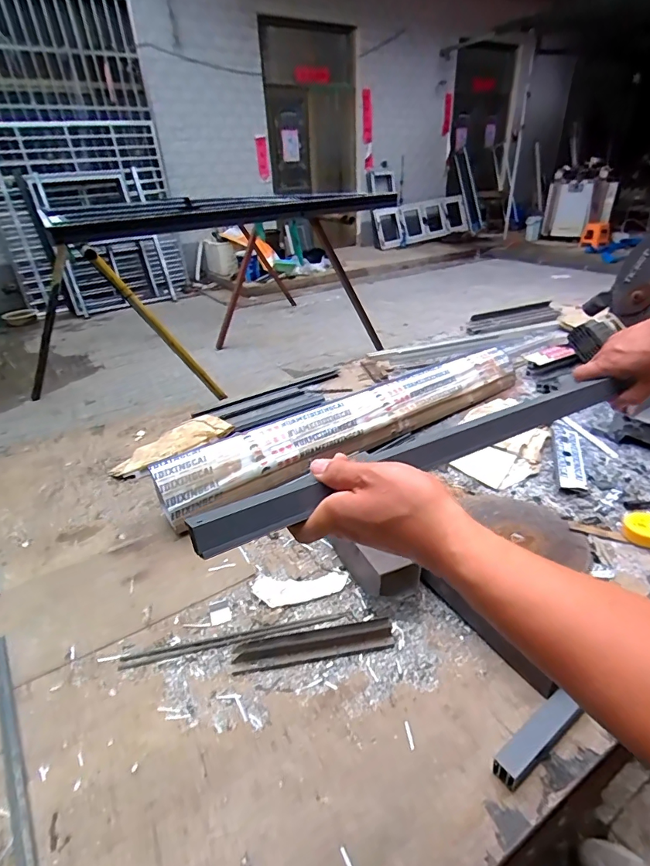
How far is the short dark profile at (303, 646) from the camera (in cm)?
63.5
